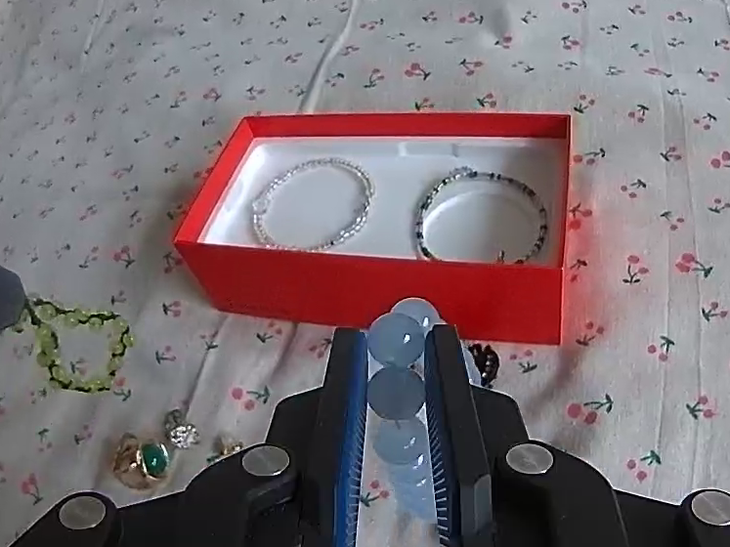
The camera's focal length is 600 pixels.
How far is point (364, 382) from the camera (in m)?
0.102
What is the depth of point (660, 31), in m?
0.388
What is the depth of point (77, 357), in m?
0.293
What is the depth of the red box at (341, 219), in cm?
28.4
